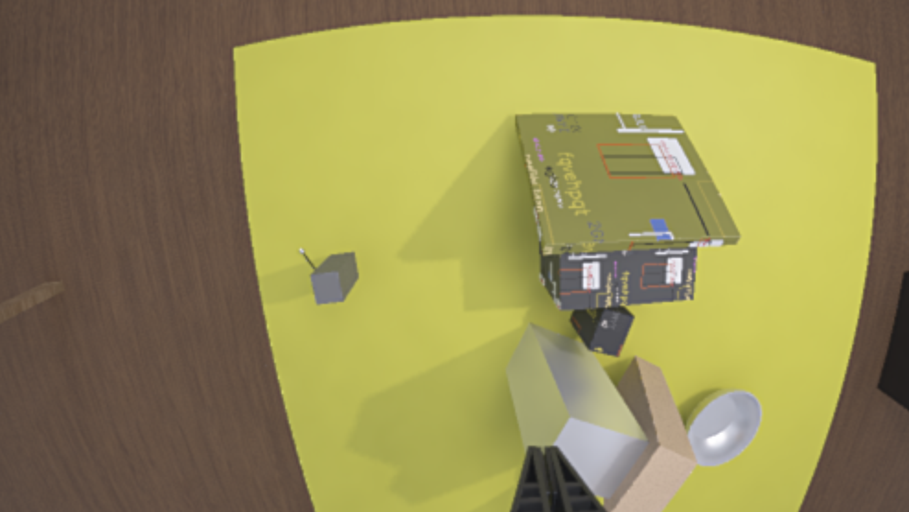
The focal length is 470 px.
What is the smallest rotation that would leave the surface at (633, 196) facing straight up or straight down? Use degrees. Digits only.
51

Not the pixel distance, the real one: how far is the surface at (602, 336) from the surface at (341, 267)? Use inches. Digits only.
8.9

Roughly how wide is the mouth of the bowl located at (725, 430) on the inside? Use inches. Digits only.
3.9

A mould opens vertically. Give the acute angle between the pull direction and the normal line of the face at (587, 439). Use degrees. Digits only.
0

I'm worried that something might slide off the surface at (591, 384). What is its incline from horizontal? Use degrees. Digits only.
90

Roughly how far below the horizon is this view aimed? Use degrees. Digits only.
77

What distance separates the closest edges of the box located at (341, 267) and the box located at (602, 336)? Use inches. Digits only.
8.2

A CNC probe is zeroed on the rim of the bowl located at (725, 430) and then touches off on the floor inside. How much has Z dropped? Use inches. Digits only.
1.2

